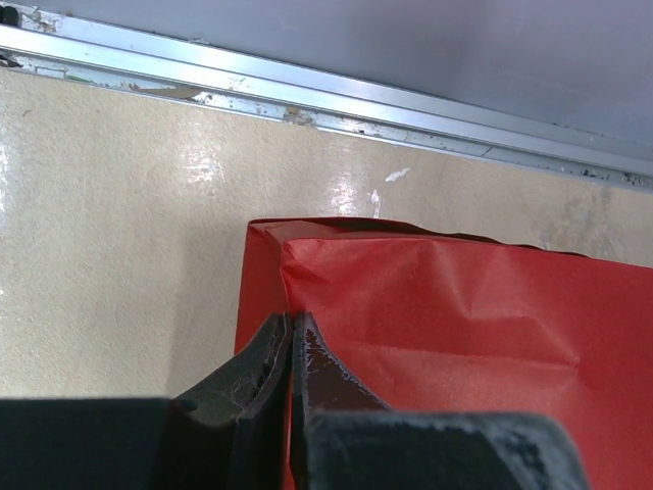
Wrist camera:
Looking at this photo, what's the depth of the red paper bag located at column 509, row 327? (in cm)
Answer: The camera is 21.5 centimeters from the red paper bag located at column 509, row 327.
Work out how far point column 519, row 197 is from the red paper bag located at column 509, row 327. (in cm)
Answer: Best guess: 8.6 centimeters.
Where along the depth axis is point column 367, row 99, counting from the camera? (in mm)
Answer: It's 254 millimeters away.
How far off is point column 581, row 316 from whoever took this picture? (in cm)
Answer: Looks like 22.6 centimeters.
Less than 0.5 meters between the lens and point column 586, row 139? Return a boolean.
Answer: True
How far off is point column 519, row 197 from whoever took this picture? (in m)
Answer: 0.261 meters.
